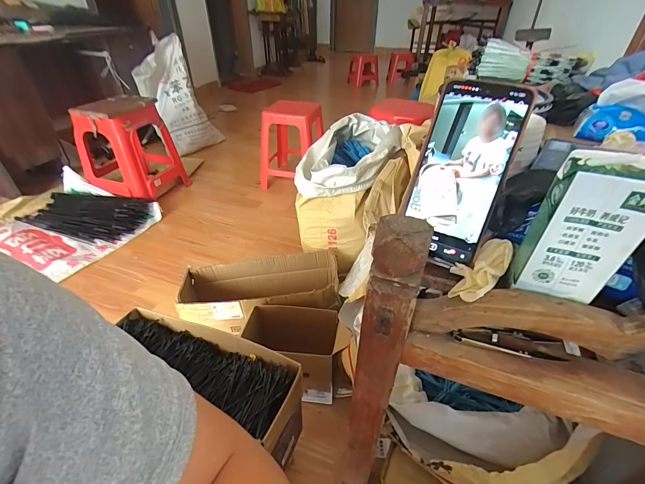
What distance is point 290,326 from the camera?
0.923m

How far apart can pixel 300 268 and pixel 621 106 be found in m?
0.898

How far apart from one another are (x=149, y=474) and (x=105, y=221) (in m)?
1.860

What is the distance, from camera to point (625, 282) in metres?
0.274

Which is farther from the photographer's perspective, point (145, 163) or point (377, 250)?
point (145, 163)

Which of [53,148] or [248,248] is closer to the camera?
[248,248]

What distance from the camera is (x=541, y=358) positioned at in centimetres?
29.8

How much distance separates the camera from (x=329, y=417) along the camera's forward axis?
900 mm

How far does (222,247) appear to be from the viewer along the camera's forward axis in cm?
159.1

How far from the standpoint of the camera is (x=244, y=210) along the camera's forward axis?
6.173ft

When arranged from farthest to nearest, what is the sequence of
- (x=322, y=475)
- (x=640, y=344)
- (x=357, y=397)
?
(x=322, y=475) → (x=357, y=397) → (x=640, y=344)

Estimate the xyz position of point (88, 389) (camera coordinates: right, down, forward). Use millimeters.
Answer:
(-116, 73, 161)

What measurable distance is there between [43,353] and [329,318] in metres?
0.789

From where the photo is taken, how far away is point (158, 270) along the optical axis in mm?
1462

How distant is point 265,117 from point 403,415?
72.42 inches

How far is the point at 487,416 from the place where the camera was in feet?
1.497

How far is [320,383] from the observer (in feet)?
2.726

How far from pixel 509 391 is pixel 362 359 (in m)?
0.142

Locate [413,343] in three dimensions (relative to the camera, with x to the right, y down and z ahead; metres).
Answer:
(0.087, 0.098, 0.311)

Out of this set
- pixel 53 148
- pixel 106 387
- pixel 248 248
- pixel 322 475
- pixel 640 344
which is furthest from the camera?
pixel 53 148

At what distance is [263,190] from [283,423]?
1.710m

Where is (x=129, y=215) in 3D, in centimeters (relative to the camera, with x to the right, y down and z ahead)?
(-103.7, -14.1, 174.2)

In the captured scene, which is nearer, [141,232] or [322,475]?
[322,475]
